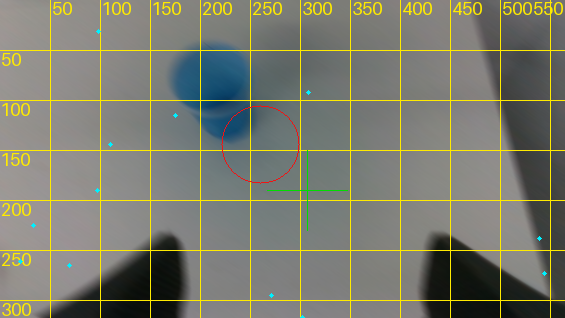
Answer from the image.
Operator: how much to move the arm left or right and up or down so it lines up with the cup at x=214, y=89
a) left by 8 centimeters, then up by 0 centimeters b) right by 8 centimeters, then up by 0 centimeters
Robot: a) left by 8 centimeters, then up by 0 centimeters
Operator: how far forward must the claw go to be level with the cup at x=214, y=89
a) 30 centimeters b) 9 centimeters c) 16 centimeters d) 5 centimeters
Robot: a) 30 centimeters
